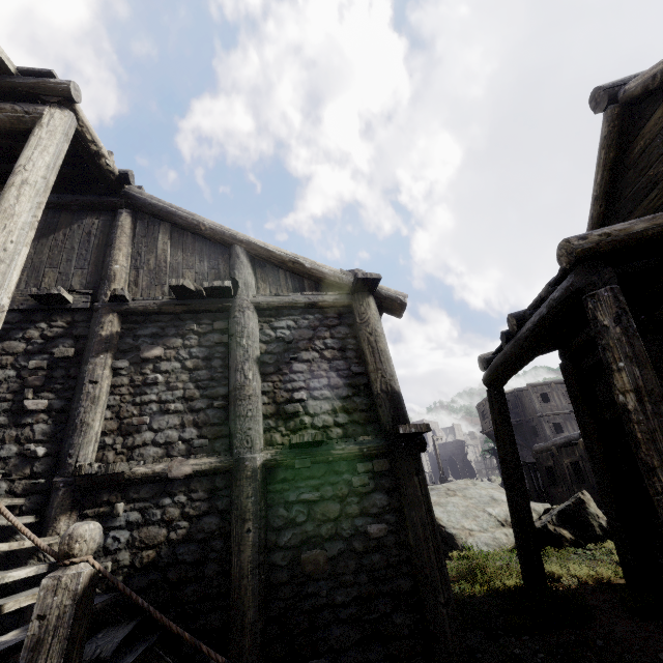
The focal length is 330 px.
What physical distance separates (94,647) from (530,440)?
34.9 metres

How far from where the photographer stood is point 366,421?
18.3 ft

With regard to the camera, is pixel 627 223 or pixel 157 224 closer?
pixel 627 223

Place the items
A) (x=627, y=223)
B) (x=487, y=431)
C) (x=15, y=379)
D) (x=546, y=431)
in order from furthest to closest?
(x=487, y=431) → (x=546, y=431) → (x=15, y=379) → (x=627, y=223)

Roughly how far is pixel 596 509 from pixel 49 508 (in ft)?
46.9

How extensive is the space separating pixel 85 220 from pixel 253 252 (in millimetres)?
3536

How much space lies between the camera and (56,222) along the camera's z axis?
677 centimetres

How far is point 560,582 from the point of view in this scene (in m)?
7.31

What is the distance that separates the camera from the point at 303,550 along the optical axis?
4.57 meters

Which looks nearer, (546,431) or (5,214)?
(5,214)

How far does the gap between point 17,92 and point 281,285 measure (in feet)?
16.2

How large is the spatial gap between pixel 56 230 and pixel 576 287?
30.4 feet

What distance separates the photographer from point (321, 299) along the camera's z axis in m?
6.58

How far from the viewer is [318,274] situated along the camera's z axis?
6.85 m

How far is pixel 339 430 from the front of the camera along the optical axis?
545 centimetres

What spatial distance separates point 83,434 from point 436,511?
11.4 meters

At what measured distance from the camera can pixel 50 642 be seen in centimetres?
235

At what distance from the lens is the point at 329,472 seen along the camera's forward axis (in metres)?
5.11

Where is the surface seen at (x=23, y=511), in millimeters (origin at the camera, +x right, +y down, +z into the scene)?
(-4136, 2412, 4449)

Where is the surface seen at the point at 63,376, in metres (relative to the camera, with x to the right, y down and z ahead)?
(-4.35, 0.73, 5.38)

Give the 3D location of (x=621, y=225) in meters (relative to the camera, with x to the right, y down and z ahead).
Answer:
(4.07, -1.49, 4.66)

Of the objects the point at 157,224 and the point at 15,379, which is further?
the point at 157,224

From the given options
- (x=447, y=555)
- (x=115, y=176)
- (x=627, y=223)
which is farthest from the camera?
(x=447, y=555)
